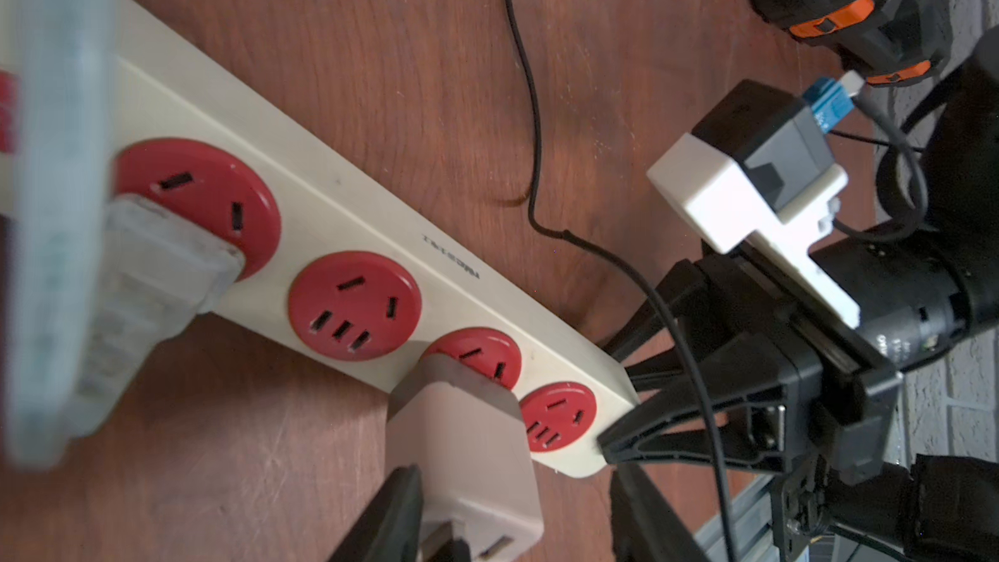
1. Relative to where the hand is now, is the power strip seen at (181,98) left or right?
left
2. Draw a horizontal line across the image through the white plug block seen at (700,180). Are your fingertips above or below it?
below
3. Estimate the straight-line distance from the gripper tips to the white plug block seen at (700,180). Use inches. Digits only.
4.1
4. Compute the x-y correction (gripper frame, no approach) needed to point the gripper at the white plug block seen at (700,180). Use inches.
right: 2.4; up: 1.5
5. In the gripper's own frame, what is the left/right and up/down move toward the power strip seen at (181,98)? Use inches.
left: 2.8; up: 2.8
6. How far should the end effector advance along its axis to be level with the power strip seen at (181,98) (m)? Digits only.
0.028
